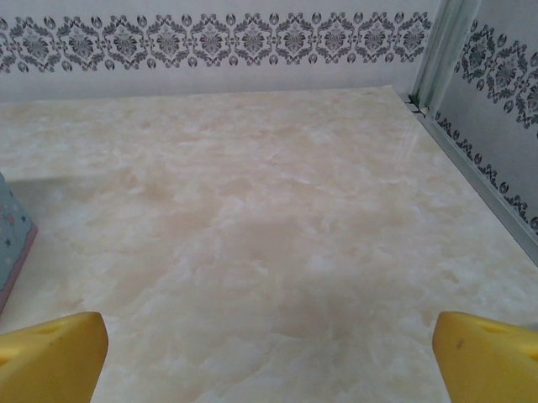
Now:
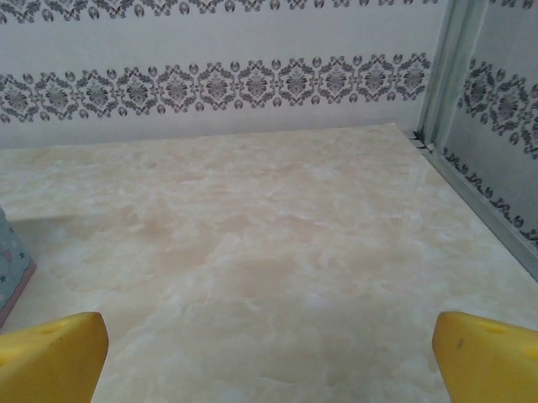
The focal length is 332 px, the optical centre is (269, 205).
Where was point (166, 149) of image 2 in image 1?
[159, 108]
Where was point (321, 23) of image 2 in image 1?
out of view
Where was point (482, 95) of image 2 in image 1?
[481, 60]
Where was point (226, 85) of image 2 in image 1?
[221, 39]
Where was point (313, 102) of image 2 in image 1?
[311, 60]
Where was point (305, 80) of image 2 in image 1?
[303, 37]
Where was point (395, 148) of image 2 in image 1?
[391, 112]
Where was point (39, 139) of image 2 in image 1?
[18, 93]
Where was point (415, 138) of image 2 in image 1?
[410, 101]
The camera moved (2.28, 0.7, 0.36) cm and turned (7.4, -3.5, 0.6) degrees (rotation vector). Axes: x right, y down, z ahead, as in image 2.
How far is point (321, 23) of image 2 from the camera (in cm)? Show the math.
Same point in image 1: out of view, so can't triangulate
Estimated depth: about 45.3 cm
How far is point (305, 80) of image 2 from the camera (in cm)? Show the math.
Same point in image 1: (303, 37)
Lens distortion: small
With the camera's turn undone = (303, 37) rotated by (-7.4, 3.5, -0.6) degrees = (320, 86)
Shift in x = 320 - 305 = 15 px
Pixels from centre = 320 - 269 = 51 px
Depth = (focal length * move right - pixels from centre * move ahead) / shift = (332 * 2.28 - 51 * 0.36) / 15 = (756.96 - 18.36) / 15 = 738.6 / 15 = 49.2 cm
